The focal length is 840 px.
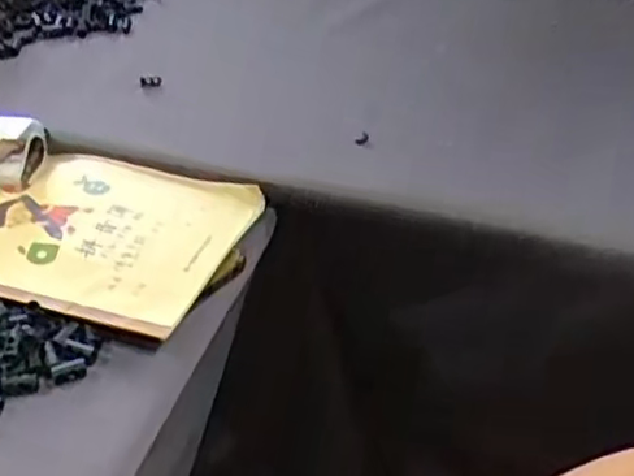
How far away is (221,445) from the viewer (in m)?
0.812

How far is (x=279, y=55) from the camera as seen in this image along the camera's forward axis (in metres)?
0.946

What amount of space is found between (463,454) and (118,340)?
352 millimetres

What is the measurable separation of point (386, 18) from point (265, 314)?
1.186 feet

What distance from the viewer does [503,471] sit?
27.22 inches

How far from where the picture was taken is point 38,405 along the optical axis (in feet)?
1.380

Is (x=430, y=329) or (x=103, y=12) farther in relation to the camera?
(x=103, y=12)

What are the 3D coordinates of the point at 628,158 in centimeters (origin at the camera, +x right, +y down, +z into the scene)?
(38.0, -9.8, 107.1)

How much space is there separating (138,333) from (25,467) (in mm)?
91

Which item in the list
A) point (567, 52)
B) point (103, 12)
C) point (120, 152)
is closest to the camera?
point (120, 152)

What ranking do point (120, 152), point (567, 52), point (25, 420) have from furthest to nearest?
1. point (567, 52)
2. point (120, 152)
3. point (25, 420)

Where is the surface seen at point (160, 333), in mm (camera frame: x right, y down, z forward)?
(-84, 51, 446)

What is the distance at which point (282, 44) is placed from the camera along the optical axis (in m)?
0.930

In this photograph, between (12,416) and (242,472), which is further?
(242,472)

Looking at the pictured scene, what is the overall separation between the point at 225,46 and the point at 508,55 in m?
0.302

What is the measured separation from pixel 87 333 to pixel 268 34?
53.1 cm

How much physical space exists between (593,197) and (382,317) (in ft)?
2.135

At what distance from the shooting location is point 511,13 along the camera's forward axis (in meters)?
0.822

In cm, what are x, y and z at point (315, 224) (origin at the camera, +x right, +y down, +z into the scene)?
(-0.2, -0.9, 54.9)

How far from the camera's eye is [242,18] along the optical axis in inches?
33.76

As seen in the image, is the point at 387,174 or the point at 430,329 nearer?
the point at 430,329

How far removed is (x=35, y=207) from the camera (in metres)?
0.532

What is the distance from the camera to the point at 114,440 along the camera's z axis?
0.411 meters
